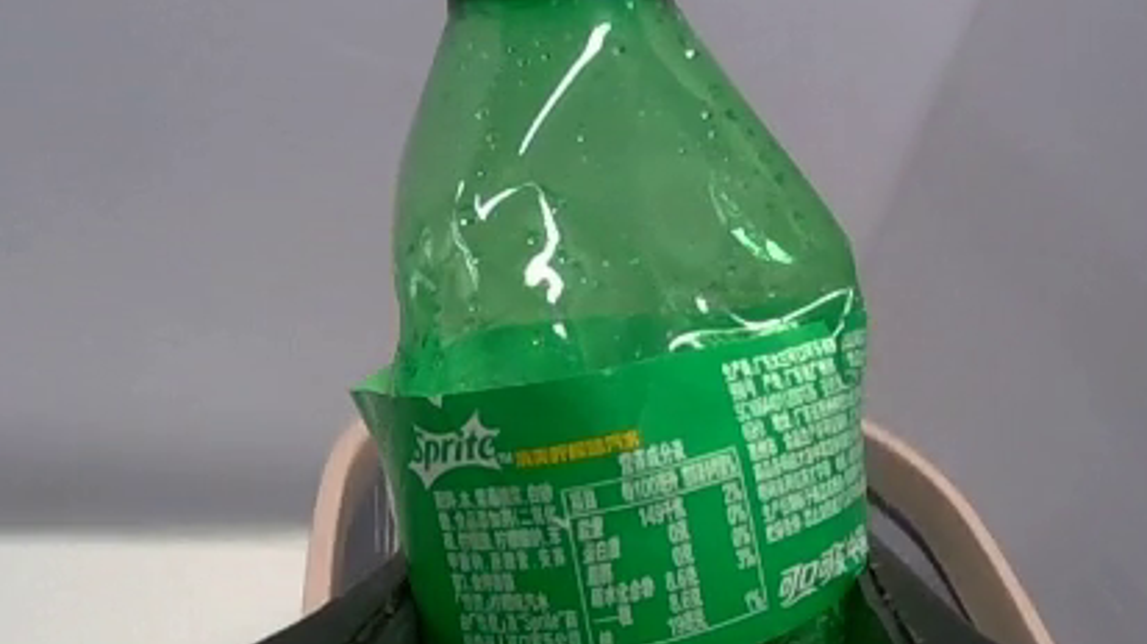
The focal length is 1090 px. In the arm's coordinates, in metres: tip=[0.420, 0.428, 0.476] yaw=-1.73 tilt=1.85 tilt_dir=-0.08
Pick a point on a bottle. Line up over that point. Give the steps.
Bottle: pixel (623, 459)
Going straight down, the gripper lands at: (654, 556)
Error right in the image ≈ -0.010 m
Error up in the image ≈ -0.023 m (measured in the arm's xy plane; from this camera angle, the point appears above the landing spot)
Image right, in the arm's axes = (cos(yaw), sin(yaw)) = (cos(-1.73), sin(-1.73)) = (-0.159, -0.987)
Image up, in the arm's axes = (-sin(yaw), cos(yaw)) = (0.987, -0.159)
Move = error right * image right + error up * image up = -0.010 * (-0.159, -0.987) + (-0.023) * (0.987, -0.159) = (-0.021, 0.014) m
Goal = tip + move = (0.420, 0.428) + (-0.021, 0.014) = (0.399, 0.442) m
Length of the move = sqrt((-0.021)^2 + 0.014^2) = 0.025 m
Lined up already (within 0.02 m)? 0.025 >= 0.02, so no
